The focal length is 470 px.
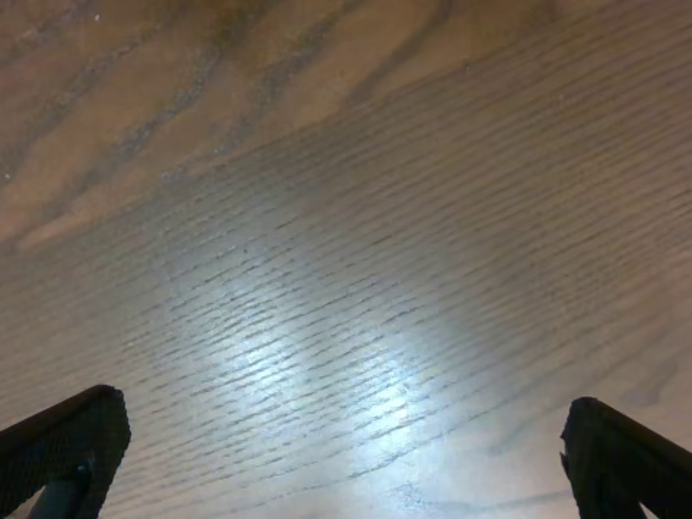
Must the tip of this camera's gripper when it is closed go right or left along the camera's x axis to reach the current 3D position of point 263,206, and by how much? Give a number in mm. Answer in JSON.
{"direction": "left", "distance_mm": 31}

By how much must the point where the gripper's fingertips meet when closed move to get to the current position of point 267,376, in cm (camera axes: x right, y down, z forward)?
(-3.5, 1.9, 11.8)

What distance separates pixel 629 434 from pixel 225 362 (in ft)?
0.548

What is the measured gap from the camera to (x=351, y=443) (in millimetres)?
228

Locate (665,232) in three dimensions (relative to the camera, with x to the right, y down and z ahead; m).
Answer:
(0.131, -0.011, 0.191)

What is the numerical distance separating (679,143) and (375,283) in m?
0.129

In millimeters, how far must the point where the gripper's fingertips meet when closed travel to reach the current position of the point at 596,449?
48

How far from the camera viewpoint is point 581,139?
0.176 meters

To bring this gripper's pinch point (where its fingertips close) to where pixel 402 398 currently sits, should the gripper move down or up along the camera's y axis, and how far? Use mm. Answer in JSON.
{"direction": "down", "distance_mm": 31}

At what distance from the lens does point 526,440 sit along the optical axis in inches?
9.04

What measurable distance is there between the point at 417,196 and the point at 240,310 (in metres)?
0.088

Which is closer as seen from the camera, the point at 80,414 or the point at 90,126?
the point at 80,414

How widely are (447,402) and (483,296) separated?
0.186 ft

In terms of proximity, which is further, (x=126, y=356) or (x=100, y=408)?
(x=126, y=356)

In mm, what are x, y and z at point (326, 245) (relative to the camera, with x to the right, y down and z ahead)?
(-8, -6, 190)

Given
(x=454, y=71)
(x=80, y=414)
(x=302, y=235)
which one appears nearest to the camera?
(x=80, y=414)

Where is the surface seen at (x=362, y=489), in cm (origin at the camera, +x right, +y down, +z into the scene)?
(0.9, 11.8, 23.9)

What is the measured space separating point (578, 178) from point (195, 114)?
0.485 ft

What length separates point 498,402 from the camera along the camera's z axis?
221 millimetres

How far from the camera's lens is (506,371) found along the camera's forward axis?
21.5 centimetres

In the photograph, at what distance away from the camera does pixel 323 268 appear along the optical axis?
19.4cm

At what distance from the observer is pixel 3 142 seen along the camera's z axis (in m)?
0.172

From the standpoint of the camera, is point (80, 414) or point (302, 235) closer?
point (80, 414)

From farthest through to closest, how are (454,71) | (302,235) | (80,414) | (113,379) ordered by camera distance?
(113,379) > (302,235) > (454,71) > (80,414)

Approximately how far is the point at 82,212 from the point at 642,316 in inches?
9.42

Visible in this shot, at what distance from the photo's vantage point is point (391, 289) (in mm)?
198

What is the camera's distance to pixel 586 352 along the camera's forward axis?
21.2 centimetres
